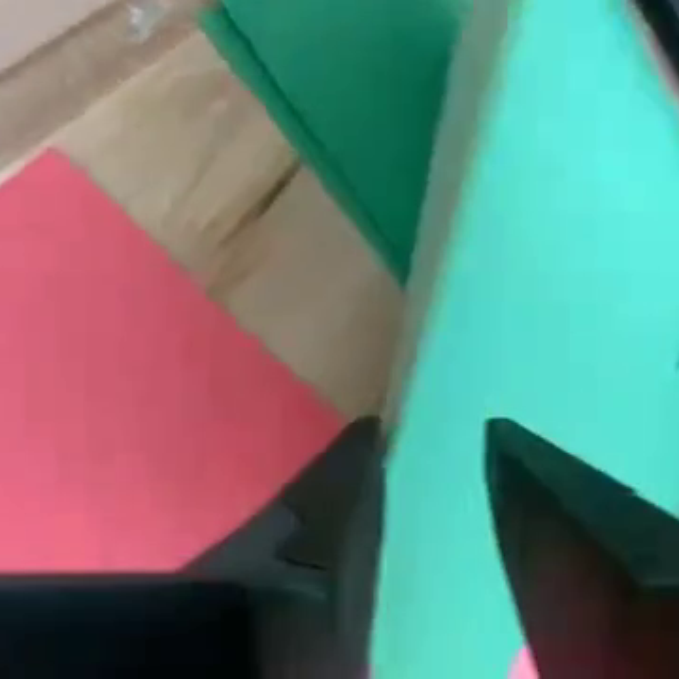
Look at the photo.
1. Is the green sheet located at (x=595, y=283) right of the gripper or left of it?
Right, that's it.
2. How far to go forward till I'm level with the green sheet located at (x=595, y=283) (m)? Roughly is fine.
Approximately 0.18m.
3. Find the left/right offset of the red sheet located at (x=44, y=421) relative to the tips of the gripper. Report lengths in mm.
Looks like 95mm to the left.
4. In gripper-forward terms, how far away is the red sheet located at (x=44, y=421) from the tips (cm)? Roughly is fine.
The red sheet located at (x=44, y=421) is 4cm ahead.
